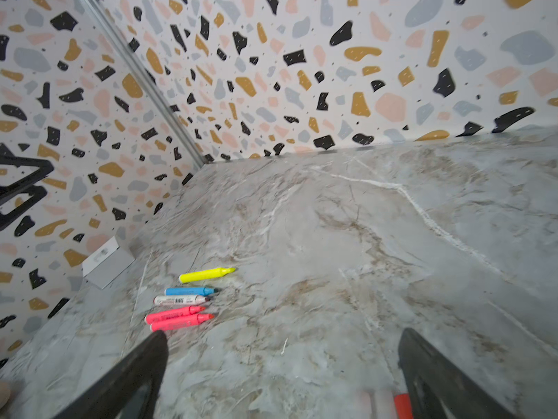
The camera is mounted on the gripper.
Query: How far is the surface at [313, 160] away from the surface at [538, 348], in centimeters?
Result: approx. 45.3cm
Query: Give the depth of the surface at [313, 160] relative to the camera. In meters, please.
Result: approx. 0.565m
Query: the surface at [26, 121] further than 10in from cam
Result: yes
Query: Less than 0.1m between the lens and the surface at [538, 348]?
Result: no
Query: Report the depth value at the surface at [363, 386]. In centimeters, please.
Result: approx. 22.6cm
